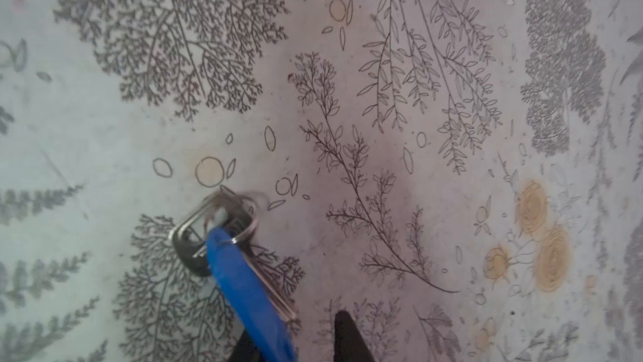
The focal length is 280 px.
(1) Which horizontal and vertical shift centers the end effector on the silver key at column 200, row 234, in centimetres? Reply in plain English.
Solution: Move 3.1 cm left and 2.9 cm up to align with the silver key at column 200, row 234.
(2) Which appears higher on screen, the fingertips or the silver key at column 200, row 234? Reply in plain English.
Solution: The silver key at column 200, row 234 is higher in the image.
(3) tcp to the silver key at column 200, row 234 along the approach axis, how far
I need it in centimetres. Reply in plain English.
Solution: 1.1 cm ahead.
